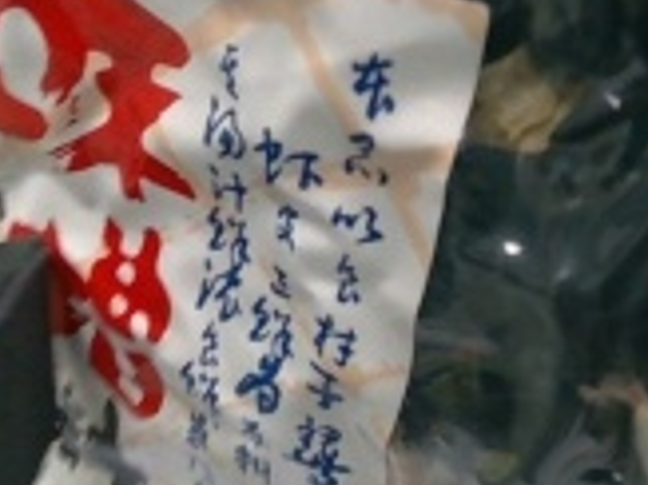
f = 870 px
The picture puts the point at (109,359) at a depth of 10 cm.
The z-distance from the camera to the point at (13,256) is 10 cm.
In this image, the depth of the point at (21,240) is roughly 11 cm.
Between the point at (13,256) and the point at (21,240), the distance is 1 cm.
The camera is separated from the point at (77,435) by 11 cm.
By my estimate, the point at (65,363) is 11 cm from the camera.
The distance between the camera and the point at (192,443) comes out to 10 cm.
The estimated depth of the point at (65,276) from the camera is 10 cm.
